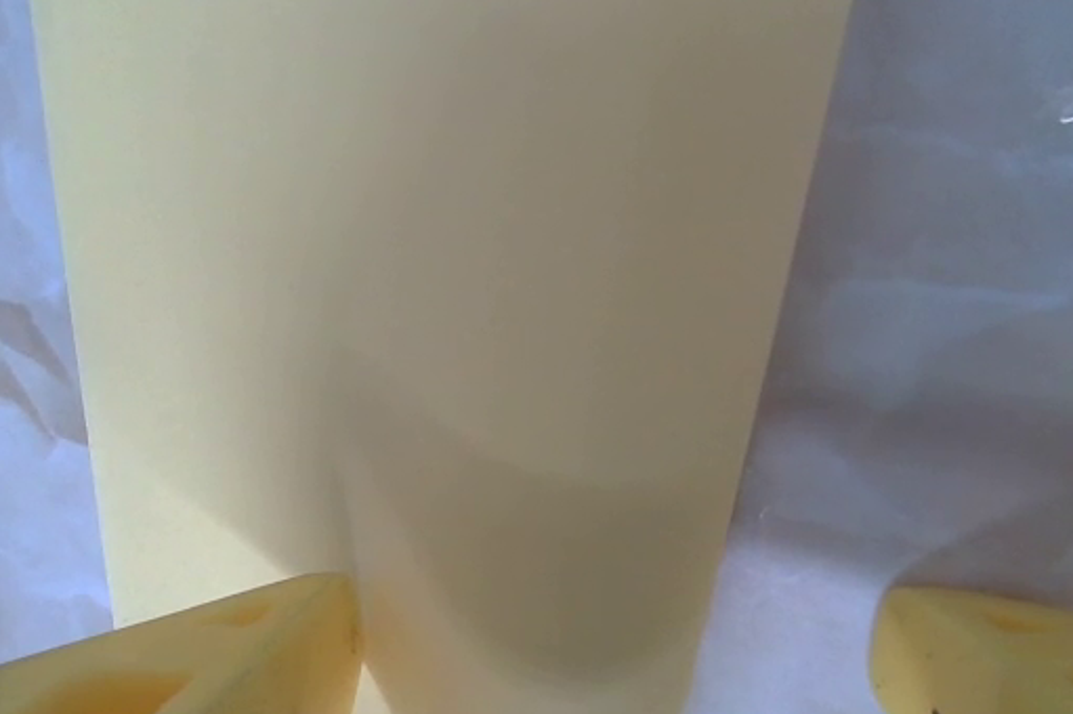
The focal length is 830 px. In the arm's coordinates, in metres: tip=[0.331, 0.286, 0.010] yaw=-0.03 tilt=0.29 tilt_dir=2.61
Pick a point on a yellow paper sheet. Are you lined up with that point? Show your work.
Yellow paper sheet: pixel (437, 87)
Spot straight below the gripper: (635, 604)
Gap right in the image ≈ -0.019 m
Gap up in the image ≈ 0.057 m
Image right, in the arm's axes = (cos(yaw), sin(yaw)) = (cos(-0.03), sin(-0.03)) = (1.000, -0.030)
Image up, in the arm's axes = (-sin(yaw), cos(yaw)) = (0.030, 1.000)
Move = gap right × image right + gap up × image up = -0.019 × (1.000, -0.030) + 0.057 × (0.030, 1.000) = (-0.017, 0.058) m
New position = tip + move = (0.331, 0.286) + (-0.017, 0.058) = (0.314, 0.344) m
Distance to move = √((-0.017)² + 0.058²) = 0.060 m
Lined up (within 0.02 m)? 0.060 ≥ 0.02, so no
